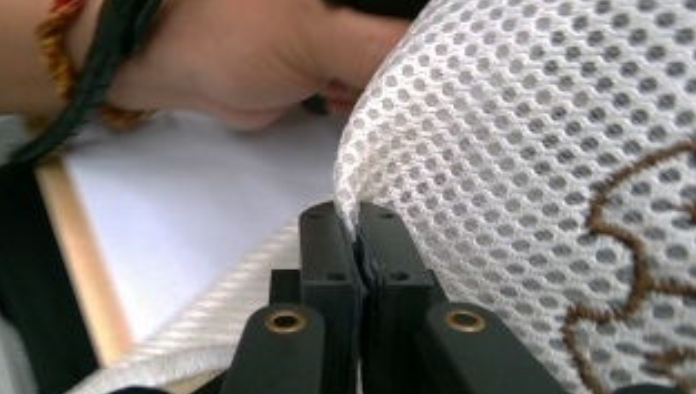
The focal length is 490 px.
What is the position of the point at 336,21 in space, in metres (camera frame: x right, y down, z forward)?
(-0.004, -0.051, 0.142)

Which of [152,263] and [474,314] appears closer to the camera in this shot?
[474,314]

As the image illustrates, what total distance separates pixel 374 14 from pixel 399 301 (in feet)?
0.31

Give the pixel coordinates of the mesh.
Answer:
(559, 107)

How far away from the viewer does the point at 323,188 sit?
229mm

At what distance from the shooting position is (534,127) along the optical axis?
0.09m

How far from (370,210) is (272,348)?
5.3 cm

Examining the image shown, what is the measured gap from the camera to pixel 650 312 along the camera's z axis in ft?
0.28

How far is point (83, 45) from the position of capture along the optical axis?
19.0cm

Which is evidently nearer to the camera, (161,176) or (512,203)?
(512,203)

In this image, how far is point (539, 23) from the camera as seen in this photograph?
9.3 centimetres

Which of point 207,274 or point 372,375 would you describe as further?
point 207,274

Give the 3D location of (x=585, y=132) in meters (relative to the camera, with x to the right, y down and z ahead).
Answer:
(0.042, -0.011, 0.089)

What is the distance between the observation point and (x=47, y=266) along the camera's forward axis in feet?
0.88

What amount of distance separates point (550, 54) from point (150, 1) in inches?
5.34

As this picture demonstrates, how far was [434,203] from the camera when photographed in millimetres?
111

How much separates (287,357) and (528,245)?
5.6cm

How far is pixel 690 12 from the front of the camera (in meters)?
0.08
